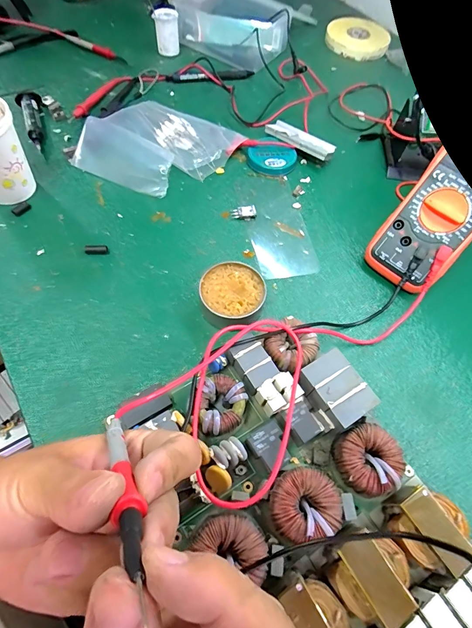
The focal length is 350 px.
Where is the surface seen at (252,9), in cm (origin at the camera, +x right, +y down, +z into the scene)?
(3.2, -58.9, 67.2)

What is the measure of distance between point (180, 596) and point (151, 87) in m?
0.62

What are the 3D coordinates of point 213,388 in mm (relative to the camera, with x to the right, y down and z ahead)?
(-18, 61, 286)

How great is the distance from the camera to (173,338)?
335mm

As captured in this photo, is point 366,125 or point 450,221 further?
point 366,125

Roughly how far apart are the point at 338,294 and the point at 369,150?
0.839 feet

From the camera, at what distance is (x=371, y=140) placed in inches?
19.77

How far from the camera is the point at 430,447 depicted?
0.30m

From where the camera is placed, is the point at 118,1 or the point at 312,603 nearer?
the point at 312,603

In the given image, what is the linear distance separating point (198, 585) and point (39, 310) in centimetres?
31.1

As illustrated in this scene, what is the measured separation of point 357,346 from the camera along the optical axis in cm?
34.5

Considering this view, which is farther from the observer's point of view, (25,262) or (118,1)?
(118,1)

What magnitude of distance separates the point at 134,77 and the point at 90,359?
1.510 ft

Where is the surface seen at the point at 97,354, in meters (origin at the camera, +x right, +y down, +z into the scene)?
(-0.128, 0.037, 0.322)

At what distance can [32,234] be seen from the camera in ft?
1.25

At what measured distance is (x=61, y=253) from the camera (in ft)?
1.22

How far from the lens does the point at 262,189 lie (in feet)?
1.44

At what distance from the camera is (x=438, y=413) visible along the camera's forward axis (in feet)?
1.03

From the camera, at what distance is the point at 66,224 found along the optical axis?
0.39m

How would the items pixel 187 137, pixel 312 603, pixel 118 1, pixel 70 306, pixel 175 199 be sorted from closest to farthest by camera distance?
pixel 312 603 → pixel 70 306 → pixel 175 199 → pixel 187 137 → pixel 118 1

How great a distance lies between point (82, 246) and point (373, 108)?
1.545 ft

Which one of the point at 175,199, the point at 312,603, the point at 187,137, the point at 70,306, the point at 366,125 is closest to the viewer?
the point at 312,603

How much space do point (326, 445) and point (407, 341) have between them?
14.0cm
